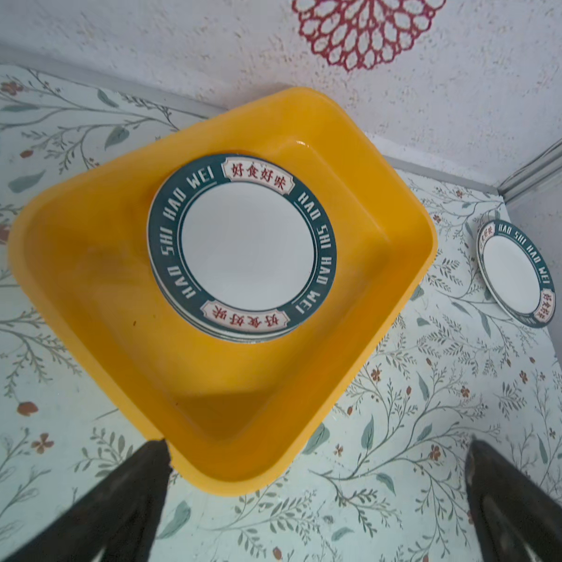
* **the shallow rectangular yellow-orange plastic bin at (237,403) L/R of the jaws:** Left.
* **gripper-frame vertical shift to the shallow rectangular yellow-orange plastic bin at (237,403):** Down 0.13 m.
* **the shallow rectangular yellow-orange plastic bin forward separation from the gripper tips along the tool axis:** 0.15 m.
